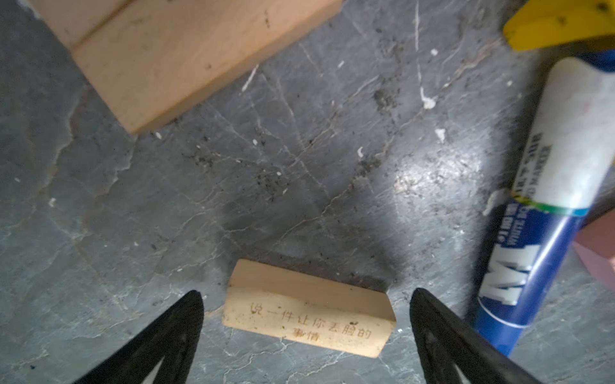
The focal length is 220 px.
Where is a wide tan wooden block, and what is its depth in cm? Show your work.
Pixel: (280, 303)
Edge pixels: (227, 290), (392, 330)
Span in pixels = sqrt((392 - 227)^2 + (330 - 290)^2) = 170 px
Real span: about 7.5 cm
Distance = focal length * real span / span in pixels = 220 * 7.5 / 170 = 9.7 cm
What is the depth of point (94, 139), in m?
0.084
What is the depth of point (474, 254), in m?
0.099
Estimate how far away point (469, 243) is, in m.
0.097
